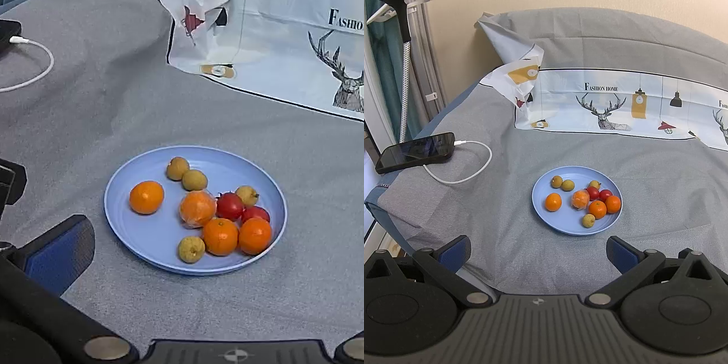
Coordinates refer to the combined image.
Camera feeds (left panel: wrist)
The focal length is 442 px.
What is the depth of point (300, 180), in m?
0.549
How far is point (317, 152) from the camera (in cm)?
60.3
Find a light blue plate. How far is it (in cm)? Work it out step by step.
Location: (131, 235)
Endpoints: (104, 210), (287, 210)
Size in the image = 287 - 104 = 183 px
Real size ≈ 19.5 cm
Depth = focal length · real size / size in the image = 442 · 19.5 / 183 = 47.1 cm
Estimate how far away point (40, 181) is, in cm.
45.6
